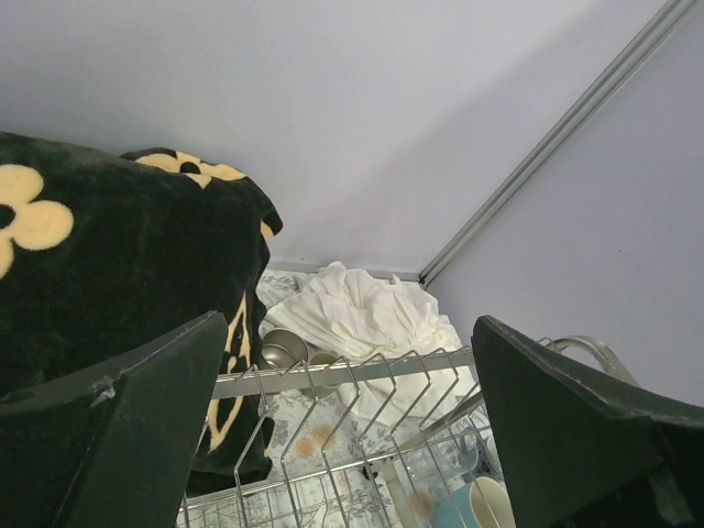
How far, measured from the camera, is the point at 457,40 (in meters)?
0.618

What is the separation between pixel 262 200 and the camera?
2.032 ft

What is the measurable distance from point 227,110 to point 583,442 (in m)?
0.611

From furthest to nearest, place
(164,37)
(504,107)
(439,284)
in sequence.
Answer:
(439,284), (504,107), (164,37)

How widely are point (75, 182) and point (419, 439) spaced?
19.43 inches

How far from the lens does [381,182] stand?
79.9 cm

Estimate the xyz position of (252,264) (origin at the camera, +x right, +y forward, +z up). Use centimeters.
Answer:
(-13.3, 55.4, 0.8)

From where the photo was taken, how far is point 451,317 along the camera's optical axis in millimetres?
1063

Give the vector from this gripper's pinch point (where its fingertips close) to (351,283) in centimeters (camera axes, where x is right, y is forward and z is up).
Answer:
(-0.4, 74.3, -0.8)

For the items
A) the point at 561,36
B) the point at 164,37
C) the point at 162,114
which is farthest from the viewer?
the point at 561,36

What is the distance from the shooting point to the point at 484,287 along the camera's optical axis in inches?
38.73

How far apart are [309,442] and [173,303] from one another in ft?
1.106

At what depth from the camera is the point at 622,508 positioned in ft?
0.225

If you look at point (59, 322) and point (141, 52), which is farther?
point (141, 52)

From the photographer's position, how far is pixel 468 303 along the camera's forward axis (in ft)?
3.353

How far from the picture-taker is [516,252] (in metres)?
0.918

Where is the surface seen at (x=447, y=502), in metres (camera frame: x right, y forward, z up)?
(0.143, 0.663, -0.361)

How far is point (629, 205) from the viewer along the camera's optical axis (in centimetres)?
73.6

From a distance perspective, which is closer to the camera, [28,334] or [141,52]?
[28,334]

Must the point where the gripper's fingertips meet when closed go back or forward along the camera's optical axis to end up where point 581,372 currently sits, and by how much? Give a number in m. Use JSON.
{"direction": "back", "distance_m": 0.056}

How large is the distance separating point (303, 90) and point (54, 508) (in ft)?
2.000

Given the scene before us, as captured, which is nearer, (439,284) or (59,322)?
(59,322)

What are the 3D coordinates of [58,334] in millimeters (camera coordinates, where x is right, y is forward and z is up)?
(-246, 352, -53)

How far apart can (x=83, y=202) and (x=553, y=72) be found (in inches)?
28.85

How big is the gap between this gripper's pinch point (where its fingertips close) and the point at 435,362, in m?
0.226

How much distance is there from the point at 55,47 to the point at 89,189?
0.193 meters

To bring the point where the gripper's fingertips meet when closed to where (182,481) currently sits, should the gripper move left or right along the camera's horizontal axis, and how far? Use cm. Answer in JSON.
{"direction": "left", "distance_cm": 4.3}
